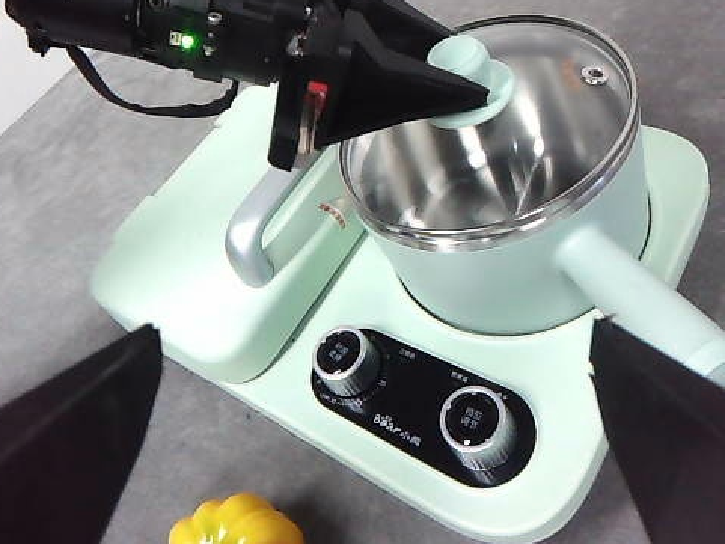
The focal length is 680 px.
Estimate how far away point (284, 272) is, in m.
0.406
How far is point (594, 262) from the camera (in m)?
0.302
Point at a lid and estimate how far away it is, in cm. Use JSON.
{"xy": [559, 79], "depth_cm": 35.0}
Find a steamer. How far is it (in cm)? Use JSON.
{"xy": [514, 259], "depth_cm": 31.2}
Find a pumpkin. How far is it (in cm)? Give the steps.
Position in the image: (235, 523)
Edge pixels: (181, 519), (290, 519)
Apparent span = 290 - 181 = 109 px
Physical span ≈ 6.2 cm
Depth = focal length × physical span / apparent span = 680 × 6.2 / 109 = 38.7 cm
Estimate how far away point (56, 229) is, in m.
0.676
